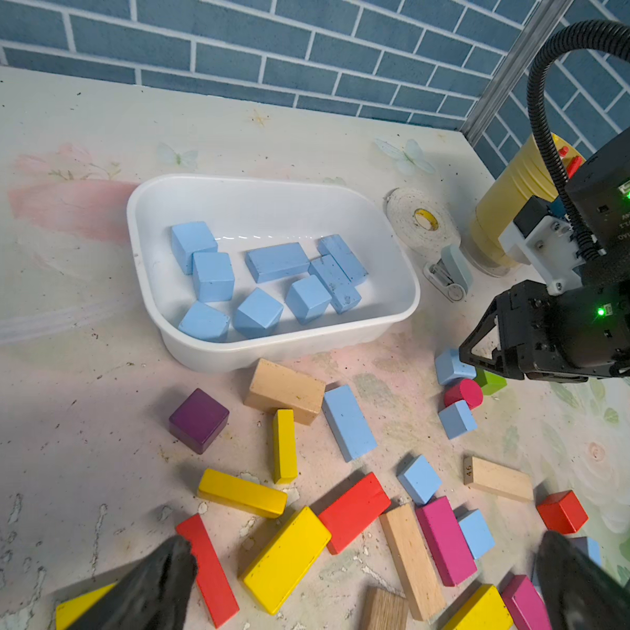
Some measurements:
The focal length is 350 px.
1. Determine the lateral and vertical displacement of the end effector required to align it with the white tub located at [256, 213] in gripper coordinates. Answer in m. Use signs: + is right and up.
-0.107, 0.031
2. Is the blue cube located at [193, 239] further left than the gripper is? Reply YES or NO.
YES
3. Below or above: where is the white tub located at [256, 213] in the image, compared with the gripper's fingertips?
above
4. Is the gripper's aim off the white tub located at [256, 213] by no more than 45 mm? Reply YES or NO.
NO
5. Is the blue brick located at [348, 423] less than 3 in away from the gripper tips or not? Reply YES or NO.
NO
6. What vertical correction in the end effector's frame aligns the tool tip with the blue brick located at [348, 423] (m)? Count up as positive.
-0.116
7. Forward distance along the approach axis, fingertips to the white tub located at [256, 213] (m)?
0.308
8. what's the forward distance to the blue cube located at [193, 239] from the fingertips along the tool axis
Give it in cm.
25.5
